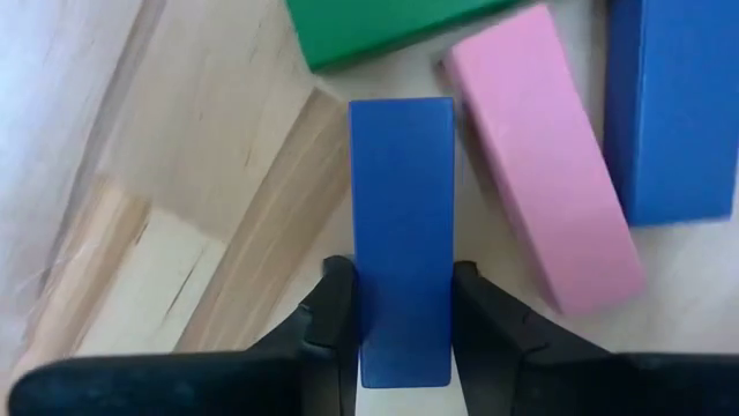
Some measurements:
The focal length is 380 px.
**Panning which way, right or left, would carry the small pink rectangular block at 506,64 out of view before it ever reaches the centre?
1. right
2. left**
2

**If you were moving the small pink rectangular block at 506,64 instead, would you move it left or right, as the camera sees it, to put it dead centre?
1. left
2. right**
1

